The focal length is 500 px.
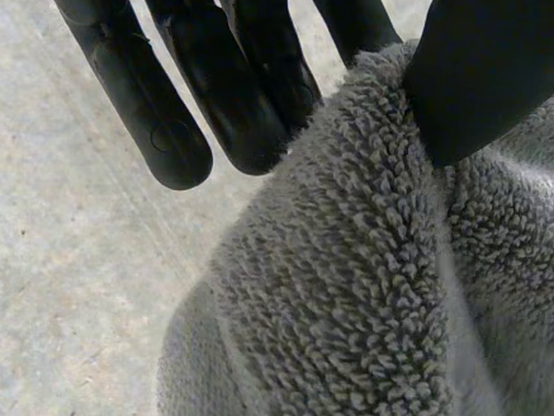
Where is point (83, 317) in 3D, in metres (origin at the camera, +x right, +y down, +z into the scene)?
(-0.240, 0.136, 0.646)

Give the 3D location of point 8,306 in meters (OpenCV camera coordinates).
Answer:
(-0.317, 0.115, 0.619)

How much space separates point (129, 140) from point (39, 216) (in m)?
0.14

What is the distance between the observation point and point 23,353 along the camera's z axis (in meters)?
0.62

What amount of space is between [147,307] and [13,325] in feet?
0.50

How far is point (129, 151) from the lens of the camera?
2.202 ft

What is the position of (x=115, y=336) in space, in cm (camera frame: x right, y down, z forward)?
(-20.3, 16.3, 65.8)

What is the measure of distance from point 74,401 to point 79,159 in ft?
0.98

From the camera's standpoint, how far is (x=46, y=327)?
631 millimetres

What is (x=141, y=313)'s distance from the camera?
669 millimetres

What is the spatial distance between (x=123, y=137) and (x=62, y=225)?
0.13 m

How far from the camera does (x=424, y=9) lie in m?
0.85

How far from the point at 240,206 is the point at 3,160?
0.30 metres

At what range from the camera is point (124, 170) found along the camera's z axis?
0.67 m

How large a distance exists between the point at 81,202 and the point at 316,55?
405mm

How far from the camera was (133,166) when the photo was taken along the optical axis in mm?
673

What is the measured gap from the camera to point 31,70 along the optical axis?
634mm

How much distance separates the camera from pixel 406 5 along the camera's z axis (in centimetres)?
83.4
